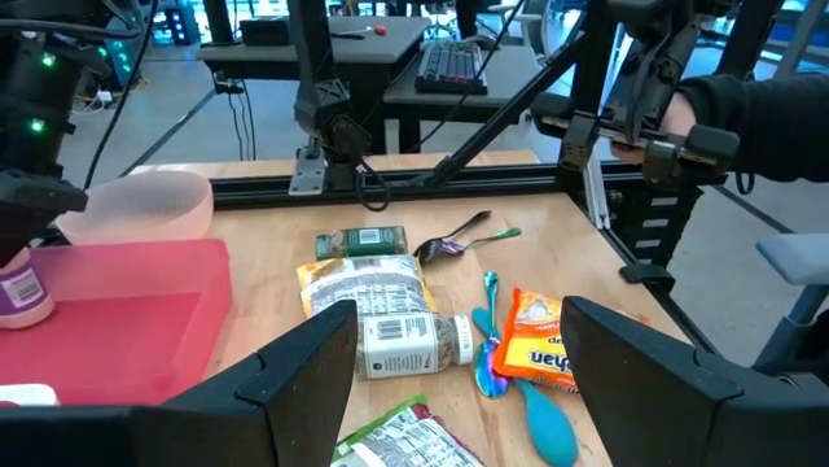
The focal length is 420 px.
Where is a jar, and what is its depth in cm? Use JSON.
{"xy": [412, 343], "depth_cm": 36.8}
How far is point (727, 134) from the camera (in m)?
0.36
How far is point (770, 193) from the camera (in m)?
2.31
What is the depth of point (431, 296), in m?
0.48
